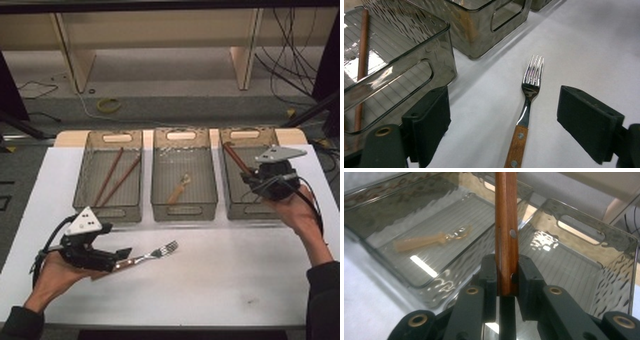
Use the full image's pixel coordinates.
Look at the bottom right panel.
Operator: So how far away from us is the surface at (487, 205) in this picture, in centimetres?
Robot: Approx. 35.3 cm.
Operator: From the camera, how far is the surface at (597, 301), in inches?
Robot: Approx. 9.0 in.
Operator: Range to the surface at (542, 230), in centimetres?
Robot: Approx. 32.0 cm.
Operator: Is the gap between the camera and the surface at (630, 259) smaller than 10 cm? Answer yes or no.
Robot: No.
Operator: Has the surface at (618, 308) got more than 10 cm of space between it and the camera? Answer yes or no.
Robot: Yes.
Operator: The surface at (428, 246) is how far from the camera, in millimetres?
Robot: Approx. 263 mm.
